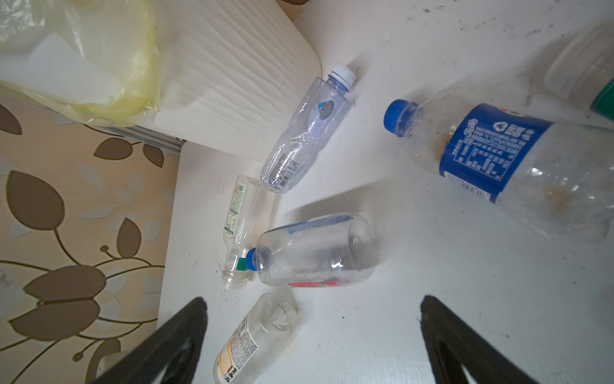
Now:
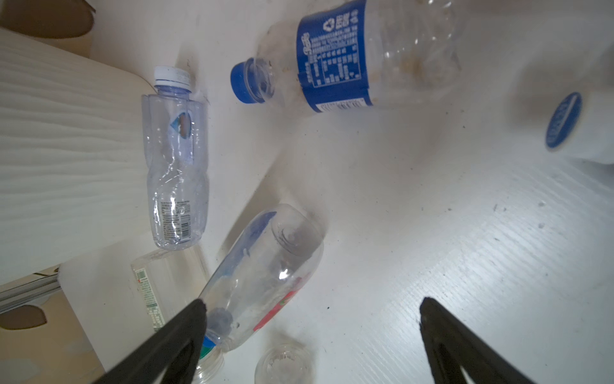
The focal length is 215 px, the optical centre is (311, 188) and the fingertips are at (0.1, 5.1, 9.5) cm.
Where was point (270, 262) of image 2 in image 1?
[333, 248]
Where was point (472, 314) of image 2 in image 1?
out of view
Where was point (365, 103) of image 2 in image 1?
[488, 198]
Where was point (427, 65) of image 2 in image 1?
[571, 210]
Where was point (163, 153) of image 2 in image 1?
[305, 124]
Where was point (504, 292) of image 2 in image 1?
out of view
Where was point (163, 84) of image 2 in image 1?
[335, 77]
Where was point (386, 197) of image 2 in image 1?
[452, 279]
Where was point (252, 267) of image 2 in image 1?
[316, 241]
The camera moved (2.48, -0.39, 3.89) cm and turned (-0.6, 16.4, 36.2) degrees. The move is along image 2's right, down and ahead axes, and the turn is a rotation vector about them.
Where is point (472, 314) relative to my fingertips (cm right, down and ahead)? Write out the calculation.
Match in image 1: out of view, so can't triangulate
Depth by eye: about 15.9 cm
Right of the camera: about 11.9 cm
Down from the camera: about 8.8 cm
Offset = (right, down, depth) - fingertips = (11.9, 8.8, 15.9) - (0.1, 5.1, 9.5) = (11.8, 3.7, 6.4) cm
Between the fingers? no
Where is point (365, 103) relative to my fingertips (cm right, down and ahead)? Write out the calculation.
Match in image 1: (488, 198)
Lens distortion: small, but non-square pixels can throw off triangulation
Depth by eye: about 14.0 cm
Right of the camera: about 3.5 cm
Down from the camera: about -5.1 cm
Offset = (right, down, depth) - fingertips = (3.5, -5.1, 14.0) - (0.1, 5.1, 9.5) = (3.4, -10.2, 4.5) cm
Between the fingers? no
